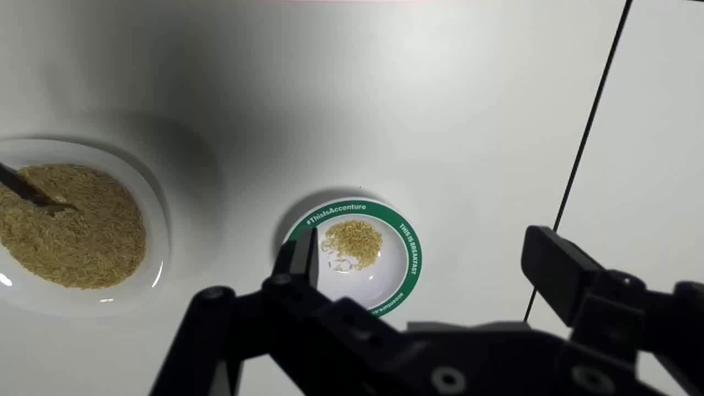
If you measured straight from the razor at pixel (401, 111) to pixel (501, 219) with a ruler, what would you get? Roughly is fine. I can't tell, because I don't see any razor.
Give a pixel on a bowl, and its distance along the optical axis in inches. (379, 286), 19 inches
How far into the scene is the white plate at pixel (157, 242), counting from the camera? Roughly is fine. 17 inches
